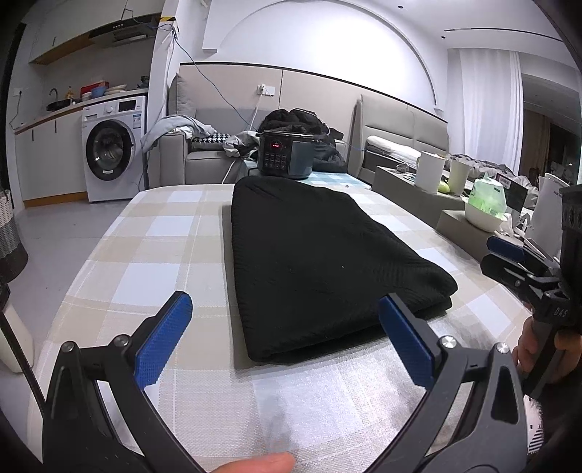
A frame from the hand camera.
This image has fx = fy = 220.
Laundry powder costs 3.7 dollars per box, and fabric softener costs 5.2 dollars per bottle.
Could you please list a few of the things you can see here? Washing machine, dark cloth, table, sofa, curtain
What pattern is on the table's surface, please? Pale checks
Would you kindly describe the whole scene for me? A dark piece of fabric lies spread on a large table in a bright, white-walled room, with black gripper parts with blue pads in the foreground. Behind the table there is seating with a dark pile on it and a black appliance. A front-loading appliance stands to the left, and a hand holds another black gripper on the right.
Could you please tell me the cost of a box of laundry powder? 3.7 dollars
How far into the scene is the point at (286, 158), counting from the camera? Around 110.9 cm
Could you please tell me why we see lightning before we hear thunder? Light travels through air much faster than sound does.
